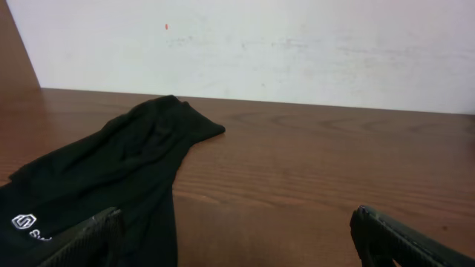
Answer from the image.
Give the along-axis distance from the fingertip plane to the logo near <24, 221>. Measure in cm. 10.6
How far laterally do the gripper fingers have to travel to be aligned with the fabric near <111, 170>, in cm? left: 17.4
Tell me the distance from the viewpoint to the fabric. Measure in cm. 32.7
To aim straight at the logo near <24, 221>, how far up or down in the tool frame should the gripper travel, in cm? down: 11.3
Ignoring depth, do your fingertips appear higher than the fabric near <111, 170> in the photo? no
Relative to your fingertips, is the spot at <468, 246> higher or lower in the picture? lower
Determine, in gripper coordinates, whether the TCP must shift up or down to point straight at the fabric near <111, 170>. down
